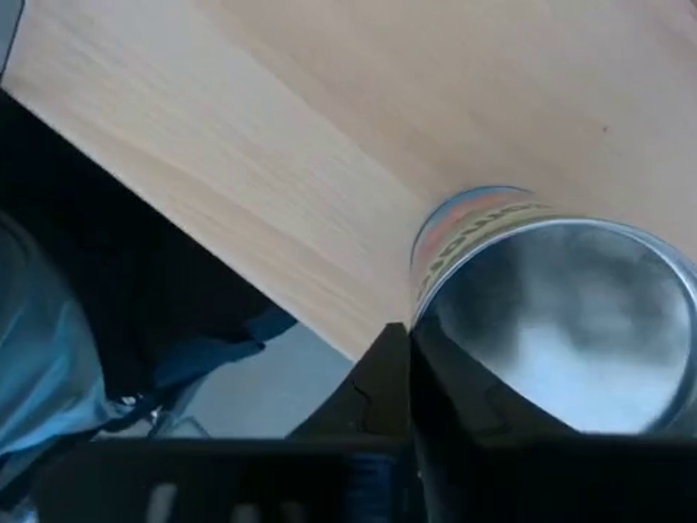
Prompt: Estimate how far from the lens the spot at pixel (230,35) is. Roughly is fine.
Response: approximately 20 cm

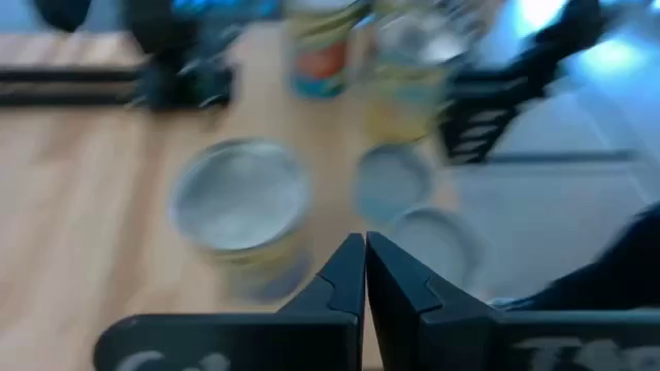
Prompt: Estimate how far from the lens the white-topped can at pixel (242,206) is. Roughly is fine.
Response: approximately 27 cm

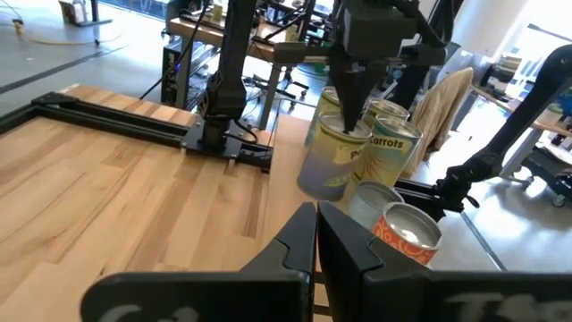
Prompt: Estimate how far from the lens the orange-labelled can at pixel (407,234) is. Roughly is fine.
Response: approximately 29 cm

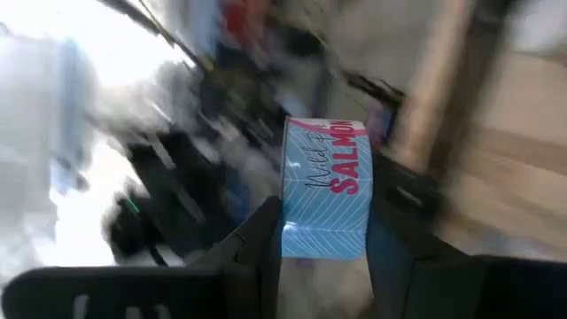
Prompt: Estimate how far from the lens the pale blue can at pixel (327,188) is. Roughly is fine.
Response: approximately 10 cm

